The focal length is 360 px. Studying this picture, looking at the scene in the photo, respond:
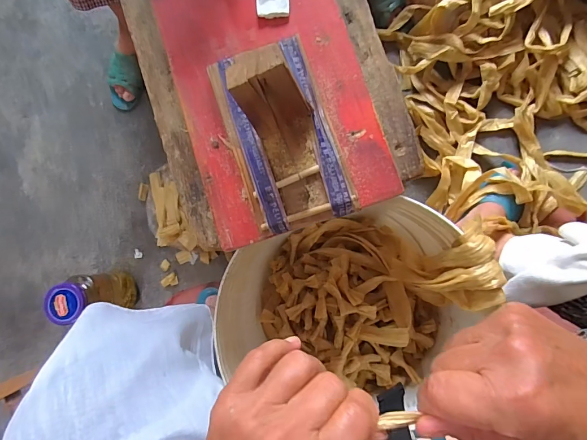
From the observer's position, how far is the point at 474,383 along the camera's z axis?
0.621 ft

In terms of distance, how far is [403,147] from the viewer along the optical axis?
32.6 centimetres

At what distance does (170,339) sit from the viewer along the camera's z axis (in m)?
0.442

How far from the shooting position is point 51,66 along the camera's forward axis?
0.869 meters

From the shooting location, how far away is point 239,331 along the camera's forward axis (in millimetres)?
476

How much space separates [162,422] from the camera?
371 millimetres

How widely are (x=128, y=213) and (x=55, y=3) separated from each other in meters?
0.555

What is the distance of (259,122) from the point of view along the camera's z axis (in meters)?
0.286

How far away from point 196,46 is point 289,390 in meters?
0.310

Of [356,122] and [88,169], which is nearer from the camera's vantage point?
[356,122]

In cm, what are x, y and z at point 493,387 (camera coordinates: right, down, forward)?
(10.0, 8.3, 18.4)

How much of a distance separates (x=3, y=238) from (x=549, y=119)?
121.7cm

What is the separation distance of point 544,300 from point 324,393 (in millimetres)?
410

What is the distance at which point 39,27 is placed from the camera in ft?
2.882

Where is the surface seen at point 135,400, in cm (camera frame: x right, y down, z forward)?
(-16.1, 18.2, 36.9)

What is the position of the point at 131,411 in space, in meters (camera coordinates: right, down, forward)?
(-0.161, 0.190, 0.361)

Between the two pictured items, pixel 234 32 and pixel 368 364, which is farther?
pixel 368 364

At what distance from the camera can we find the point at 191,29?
345 millimetres

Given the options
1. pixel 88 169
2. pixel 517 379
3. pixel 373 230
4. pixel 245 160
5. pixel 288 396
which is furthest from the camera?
pixel 88 169

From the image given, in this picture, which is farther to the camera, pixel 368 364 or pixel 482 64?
pixel 482 64

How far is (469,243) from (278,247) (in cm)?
29.1

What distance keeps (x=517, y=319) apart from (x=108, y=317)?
1.685ft

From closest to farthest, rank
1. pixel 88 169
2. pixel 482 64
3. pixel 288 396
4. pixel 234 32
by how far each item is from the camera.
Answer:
1. pixel 288 396
2. pixel 234 32
3. pixel 482 64
4. pixel 88 169
